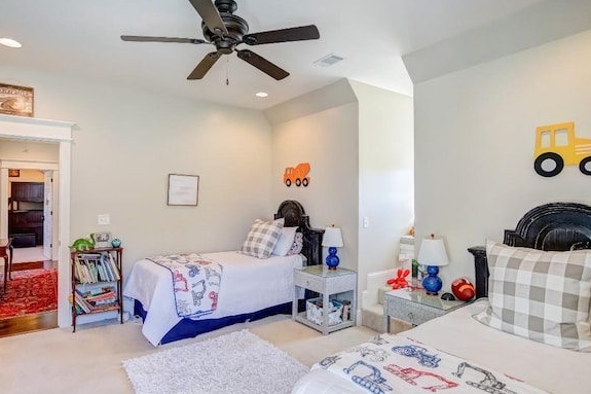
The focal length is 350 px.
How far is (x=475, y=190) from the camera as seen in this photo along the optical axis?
115 inches

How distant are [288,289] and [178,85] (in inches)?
108

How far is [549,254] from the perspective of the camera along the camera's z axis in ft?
6.80

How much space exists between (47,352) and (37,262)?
210 inches

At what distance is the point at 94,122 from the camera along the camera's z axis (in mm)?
3940

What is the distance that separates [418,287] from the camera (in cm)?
331

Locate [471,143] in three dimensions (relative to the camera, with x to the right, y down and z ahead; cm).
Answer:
(147, -44, 295)

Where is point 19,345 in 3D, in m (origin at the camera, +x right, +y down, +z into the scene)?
(-2.64, 1.41, 3.18)

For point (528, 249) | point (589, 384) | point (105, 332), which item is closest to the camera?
point (589, 384)

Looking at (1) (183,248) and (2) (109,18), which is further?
(1) (183,248)

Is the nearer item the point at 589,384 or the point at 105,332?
the point at 589,384

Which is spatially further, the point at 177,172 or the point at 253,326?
the point at 177,172

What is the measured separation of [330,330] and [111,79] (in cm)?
369

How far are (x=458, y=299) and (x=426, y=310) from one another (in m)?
0.34

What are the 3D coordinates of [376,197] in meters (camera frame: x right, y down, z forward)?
(0.97, 0.00, 4.19)

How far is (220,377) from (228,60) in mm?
2785

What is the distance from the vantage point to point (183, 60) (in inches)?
130

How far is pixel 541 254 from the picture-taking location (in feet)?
6.89

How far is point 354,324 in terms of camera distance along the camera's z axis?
12.9ft

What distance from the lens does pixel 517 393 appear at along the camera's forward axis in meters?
1.28

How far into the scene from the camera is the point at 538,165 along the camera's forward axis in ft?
8.36

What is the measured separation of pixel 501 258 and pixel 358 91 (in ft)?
8.05

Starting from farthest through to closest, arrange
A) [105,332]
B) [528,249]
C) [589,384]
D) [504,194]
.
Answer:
[105,332] → [504,194] → [528,249] → [589,384]
